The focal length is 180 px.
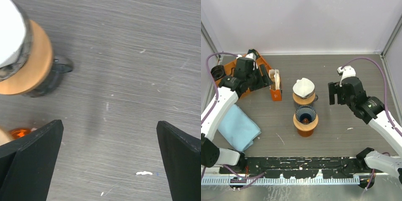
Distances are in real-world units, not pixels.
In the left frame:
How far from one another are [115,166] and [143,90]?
164 mm

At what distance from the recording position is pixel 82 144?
361 millimetres

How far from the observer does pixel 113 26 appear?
0.383 m

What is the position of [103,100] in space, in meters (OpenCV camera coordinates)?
(0.006, 0.000, 0.368)

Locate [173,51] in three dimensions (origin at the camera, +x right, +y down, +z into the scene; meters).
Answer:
(0.154, -0.104, 0.374)

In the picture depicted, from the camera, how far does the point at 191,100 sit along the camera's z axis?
0.362m

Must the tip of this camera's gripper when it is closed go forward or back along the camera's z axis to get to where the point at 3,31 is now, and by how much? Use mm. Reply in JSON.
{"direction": "forward", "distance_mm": 48}

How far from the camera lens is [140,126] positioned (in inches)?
14.18

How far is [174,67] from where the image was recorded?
37.0 centimetres

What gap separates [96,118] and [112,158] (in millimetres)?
86

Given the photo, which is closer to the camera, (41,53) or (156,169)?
(41,53)

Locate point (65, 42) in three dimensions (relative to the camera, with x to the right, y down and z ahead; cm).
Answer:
(-7.3, -12.0, 38.3)

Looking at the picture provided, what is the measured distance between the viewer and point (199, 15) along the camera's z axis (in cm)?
38.0

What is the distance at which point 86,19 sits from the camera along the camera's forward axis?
0.387 metres

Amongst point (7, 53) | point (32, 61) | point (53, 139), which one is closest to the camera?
point (53, 139)

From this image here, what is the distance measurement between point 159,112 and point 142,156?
0.312 ft

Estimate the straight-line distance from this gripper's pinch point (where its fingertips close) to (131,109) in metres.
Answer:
0.223

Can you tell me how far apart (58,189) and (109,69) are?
10.20 inches

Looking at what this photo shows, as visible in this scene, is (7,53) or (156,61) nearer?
(7,53)

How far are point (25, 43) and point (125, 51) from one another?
22.2 cm

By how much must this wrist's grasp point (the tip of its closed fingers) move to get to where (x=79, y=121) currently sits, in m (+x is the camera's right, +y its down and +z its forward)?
(-0.049, 0.022, 0.217)

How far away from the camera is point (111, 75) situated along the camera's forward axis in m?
0.373

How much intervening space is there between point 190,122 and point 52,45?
324 millimetres

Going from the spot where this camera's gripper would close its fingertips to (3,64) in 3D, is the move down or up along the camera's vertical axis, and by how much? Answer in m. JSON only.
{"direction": "up", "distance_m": 0.058}

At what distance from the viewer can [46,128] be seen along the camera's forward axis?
0.407 feet

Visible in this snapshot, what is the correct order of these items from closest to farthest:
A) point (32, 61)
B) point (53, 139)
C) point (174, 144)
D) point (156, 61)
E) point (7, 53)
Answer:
1. point (174, 144)
2. point (53, 139)
3. point (7, 53)
4. point (32, 61)
5. point (156, 61)

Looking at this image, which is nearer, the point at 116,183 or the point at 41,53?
the point at 41,53
